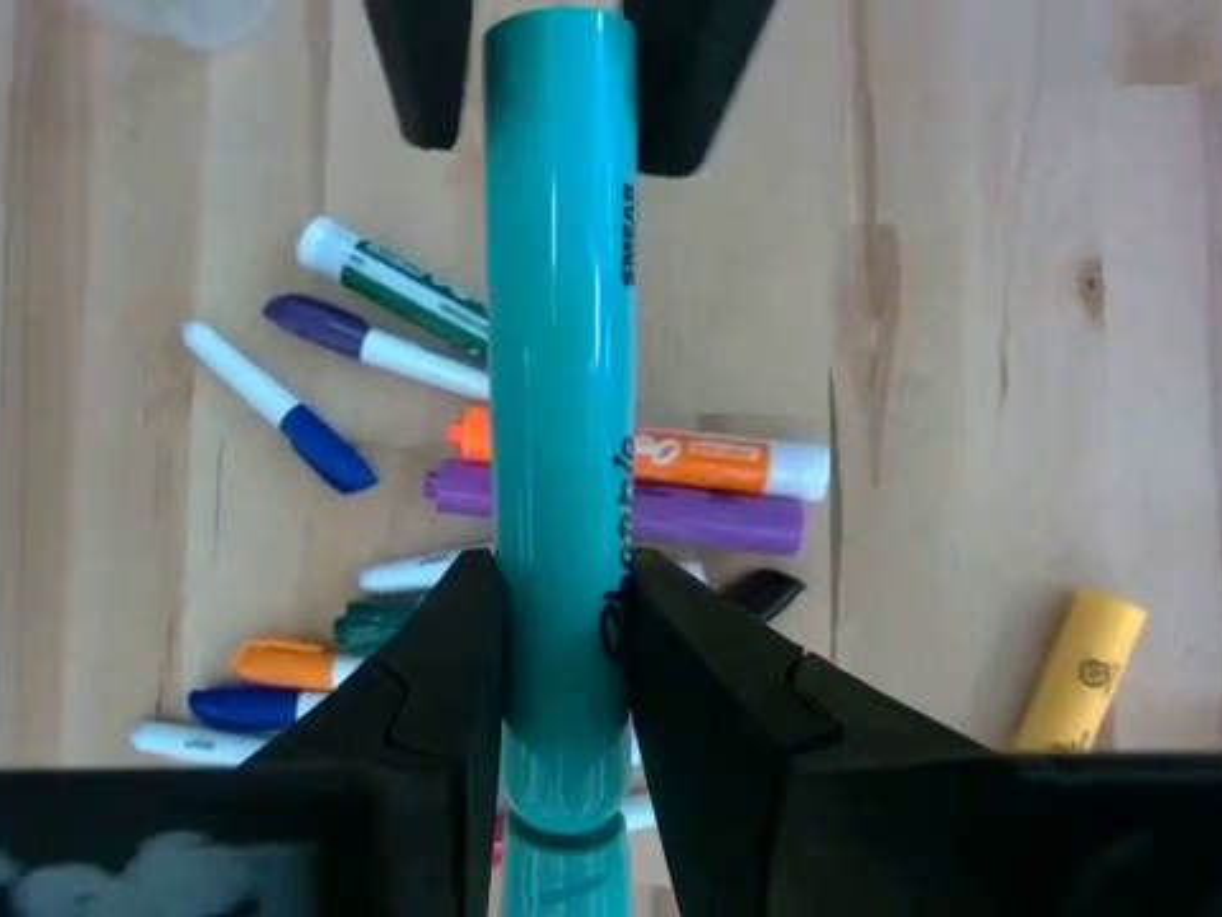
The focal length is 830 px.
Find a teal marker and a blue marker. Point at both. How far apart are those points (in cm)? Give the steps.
Teal marker: pixel (561, 52), depth ≈ 8.8 cm
Blue marker: pixel (324, 447), depth ≈ 28.1 cm
Gap in the image plane ≈ 7.7 cm
Depth gap = 28.1 - 8.8 = 19.3 cm
Total distance = sqrt(gap in the image plane^2 + depth gap^2) = sqrt(7.7^2 + 19.3^2) = 20.8 cm
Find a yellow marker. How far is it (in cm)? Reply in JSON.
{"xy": [1098, 635], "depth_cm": 24.6}
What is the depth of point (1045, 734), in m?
0.25
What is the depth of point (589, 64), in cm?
8.9
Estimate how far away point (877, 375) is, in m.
0.27
